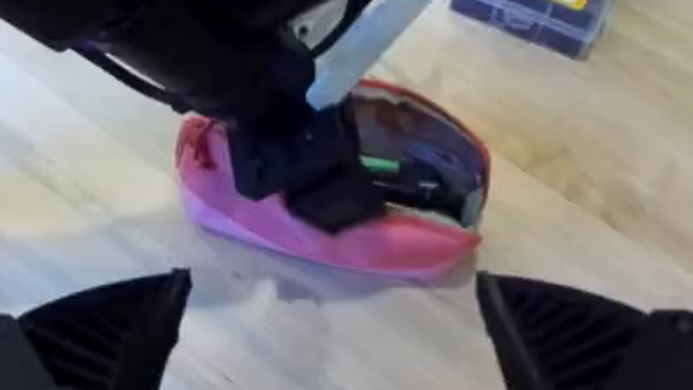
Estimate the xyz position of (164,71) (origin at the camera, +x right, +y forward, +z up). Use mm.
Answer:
(-76, 266, 51)

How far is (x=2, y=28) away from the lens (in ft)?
1.84

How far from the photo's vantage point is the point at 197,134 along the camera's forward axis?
437 mm

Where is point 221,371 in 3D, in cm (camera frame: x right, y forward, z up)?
(-8.8, 44.5, -12.5)

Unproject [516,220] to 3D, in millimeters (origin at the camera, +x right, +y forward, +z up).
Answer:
(134, 513, -21)

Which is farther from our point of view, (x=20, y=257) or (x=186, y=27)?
(x=20, y=257)

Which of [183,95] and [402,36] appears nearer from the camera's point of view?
[183,95]

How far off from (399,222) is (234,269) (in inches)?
5.31

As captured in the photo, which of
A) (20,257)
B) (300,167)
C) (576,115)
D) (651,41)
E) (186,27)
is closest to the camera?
(186,27)

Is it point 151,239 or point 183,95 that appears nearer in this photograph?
point 183,95

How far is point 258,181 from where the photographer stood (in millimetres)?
336

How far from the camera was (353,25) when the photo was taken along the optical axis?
0.914ft

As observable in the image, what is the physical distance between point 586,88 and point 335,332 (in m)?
0.31

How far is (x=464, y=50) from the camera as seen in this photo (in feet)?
1.92

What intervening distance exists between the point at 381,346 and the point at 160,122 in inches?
10.14

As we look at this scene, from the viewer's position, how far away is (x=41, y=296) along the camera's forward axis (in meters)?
0.46

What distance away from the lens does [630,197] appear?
1.736 feet

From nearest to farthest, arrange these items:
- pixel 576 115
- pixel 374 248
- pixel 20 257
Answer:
1. pixel 374 248
2. pixel 20 257
3. pixel 576 115

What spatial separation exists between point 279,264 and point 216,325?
0.214ft

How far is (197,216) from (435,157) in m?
0.18

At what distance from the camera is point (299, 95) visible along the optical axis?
12.50 inches

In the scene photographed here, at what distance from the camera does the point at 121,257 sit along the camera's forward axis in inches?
18.80

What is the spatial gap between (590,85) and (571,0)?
74mm
